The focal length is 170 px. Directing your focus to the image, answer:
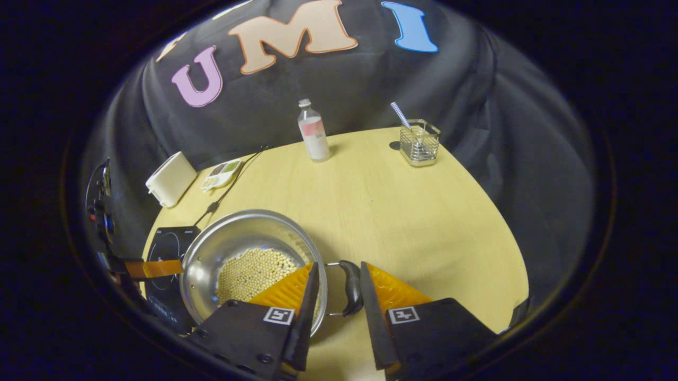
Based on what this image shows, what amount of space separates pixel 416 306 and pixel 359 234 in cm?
22.9

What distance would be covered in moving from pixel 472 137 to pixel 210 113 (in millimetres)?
1115

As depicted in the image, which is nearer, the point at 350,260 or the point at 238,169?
the point at 350,260

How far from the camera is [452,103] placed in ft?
1.493

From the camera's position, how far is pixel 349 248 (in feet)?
0.905

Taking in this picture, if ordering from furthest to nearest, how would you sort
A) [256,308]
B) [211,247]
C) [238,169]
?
[238,169] > [211,247] > [256,308]

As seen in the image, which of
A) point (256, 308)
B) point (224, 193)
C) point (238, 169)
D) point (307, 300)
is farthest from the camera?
point (238, 169)

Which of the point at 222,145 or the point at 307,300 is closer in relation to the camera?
the point at 307,300

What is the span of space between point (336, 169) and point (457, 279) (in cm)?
39.4

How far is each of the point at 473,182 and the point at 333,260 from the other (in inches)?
15.00

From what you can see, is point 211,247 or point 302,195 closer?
point 211,247

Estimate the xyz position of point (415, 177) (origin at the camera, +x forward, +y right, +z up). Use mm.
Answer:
(372, 178, 47)

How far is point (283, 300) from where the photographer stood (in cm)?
8.0

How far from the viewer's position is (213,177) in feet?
1.637

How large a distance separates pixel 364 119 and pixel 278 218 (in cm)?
50.8

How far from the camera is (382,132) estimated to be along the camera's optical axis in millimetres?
567

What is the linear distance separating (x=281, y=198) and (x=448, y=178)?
411 millimetres

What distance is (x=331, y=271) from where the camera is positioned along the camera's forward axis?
0.251m

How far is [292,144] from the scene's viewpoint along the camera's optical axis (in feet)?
1.971

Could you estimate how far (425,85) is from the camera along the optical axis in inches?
16.54

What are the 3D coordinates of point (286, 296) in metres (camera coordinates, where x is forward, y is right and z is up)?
(0.086, -0.034, -0.072)

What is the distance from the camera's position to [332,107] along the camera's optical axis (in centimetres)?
51.4

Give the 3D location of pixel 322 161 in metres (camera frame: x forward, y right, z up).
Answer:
(0.475, -0.050, 0.109)
